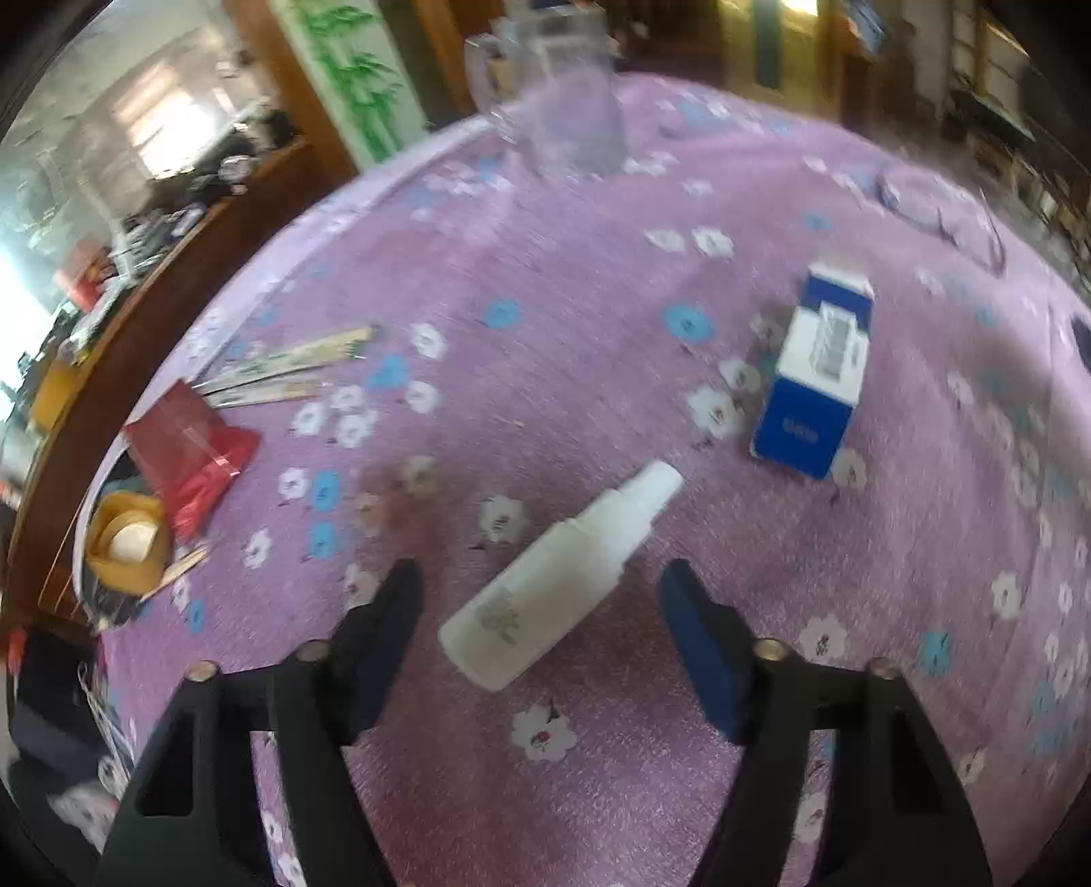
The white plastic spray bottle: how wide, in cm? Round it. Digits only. 3
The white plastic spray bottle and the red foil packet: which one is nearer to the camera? white plastic spray bottle
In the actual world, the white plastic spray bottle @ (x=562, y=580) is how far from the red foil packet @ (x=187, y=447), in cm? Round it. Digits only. 27
